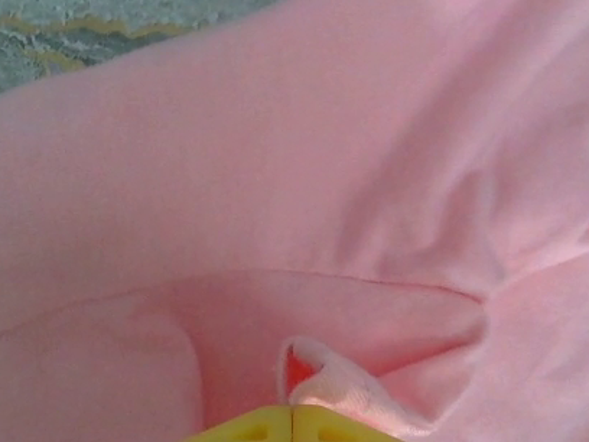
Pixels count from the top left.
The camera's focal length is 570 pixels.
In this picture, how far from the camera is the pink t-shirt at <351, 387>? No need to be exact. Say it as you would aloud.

Five inches.

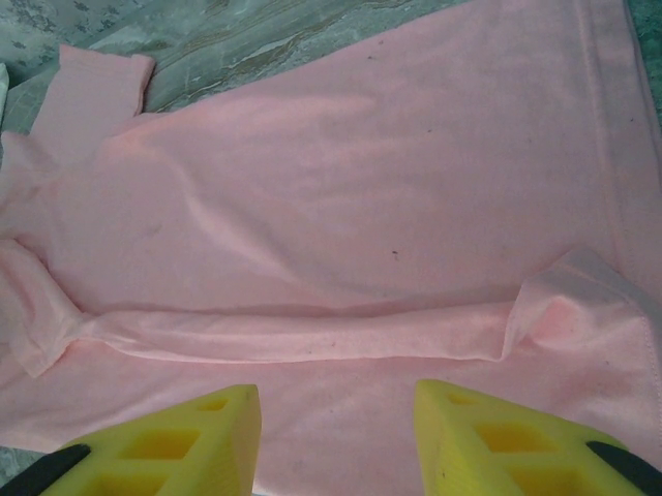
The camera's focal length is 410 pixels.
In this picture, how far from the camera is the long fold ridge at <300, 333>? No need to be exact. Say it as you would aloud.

Ten inches.

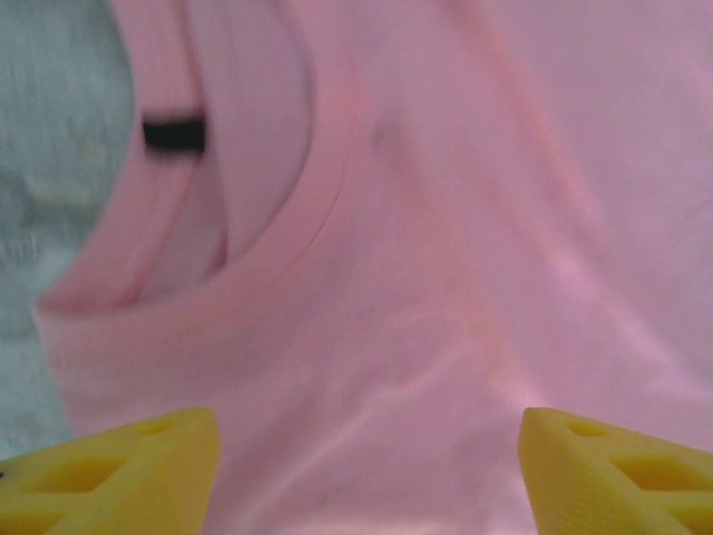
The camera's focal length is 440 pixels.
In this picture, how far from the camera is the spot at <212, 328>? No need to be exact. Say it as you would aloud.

Six inches.

